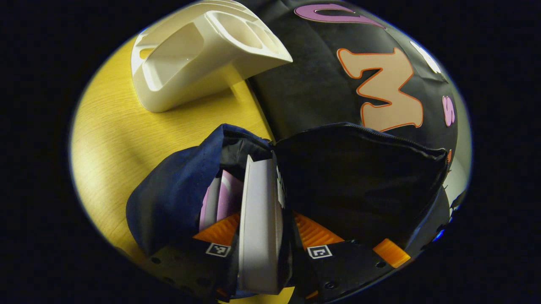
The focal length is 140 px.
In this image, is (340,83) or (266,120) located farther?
(266,120)

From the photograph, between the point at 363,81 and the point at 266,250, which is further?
the point at 363,81

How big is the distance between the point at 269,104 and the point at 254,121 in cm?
8.5

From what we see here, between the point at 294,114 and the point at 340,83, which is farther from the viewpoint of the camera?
the point at 294,114

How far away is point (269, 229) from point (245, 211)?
0.03 m

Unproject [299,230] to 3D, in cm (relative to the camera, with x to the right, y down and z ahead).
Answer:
(2.3, 7.2, 9.3)

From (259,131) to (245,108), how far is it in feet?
0.31

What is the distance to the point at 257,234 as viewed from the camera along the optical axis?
0.08m

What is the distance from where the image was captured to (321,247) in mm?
63

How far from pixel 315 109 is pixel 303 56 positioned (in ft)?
0.63

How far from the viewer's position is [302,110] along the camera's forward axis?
393 millimetres

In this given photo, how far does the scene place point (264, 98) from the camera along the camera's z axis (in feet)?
1.34

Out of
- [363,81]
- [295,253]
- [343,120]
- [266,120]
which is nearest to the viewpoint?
[295,253]

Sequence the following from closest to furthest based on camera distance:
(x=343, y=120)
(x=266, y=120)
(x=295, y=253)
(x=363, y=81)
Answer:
1. (x=295, y=253)
2. (x=363, y=81)
3. (x=343, y=120)
4. (x=266, y=120)

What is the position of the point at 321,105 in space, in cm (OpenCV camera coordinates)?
(14.8, -16.5, 36.1)

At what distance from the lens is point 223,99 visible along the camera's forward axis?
0.30 m

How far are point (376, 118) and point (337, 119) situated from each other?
134mm

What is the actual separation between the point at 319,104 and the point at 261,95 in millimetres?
188

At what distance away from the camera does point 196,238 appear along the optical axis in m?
0.07

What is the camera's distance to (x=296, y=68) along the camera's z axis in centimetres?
31.6

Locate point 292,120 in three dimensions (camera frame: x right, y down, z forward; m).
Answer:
(0.069, -0.123, 0.423)

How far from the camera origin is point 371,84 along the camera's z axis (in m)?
0.26

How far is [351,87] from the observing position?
0.29 metres
